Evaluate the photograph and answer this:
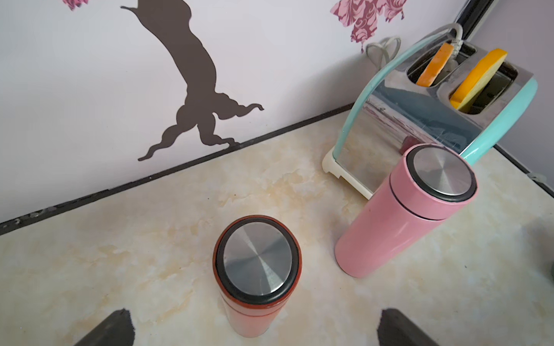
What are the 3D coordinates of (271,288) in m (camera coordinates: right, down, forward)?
(-0.004, 0.071, 0.168)

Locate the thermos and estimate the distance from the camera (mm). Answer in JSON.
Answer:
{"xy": [257, 274], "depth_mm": 171}

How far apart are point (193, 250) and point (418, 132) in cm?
35.3

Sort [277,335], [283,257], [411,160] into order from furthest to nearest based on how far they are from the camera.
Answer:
[277,335] > [411,160] > [283,257]

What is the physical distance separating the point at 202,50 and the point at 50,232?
1.164ft

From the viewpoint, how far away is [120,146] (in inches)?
15.87

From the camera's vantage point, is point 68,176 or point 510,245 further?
point 510,245

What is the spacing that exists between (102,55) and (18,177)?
8.97 inches

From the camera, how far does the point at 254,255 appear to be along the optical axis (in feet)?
0.58

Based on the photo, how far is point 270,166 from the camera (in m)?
0.49

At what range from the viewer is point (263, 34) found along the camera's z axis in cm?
40.0

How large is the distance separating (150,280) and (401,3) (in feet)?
2.02

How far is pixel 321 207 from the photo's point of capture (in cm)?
45.8

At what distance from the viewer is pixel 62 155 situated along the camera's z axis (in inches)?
14.26

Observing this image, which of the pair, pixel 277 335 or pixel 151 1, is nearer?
pixel 151 1

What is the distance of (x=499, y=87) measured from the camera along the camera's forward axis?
409 mm

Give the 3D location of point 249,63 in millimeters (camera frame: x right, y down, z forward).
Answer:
(-47, -168, 425)

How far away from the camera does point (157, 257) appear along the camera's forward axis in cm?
37.4
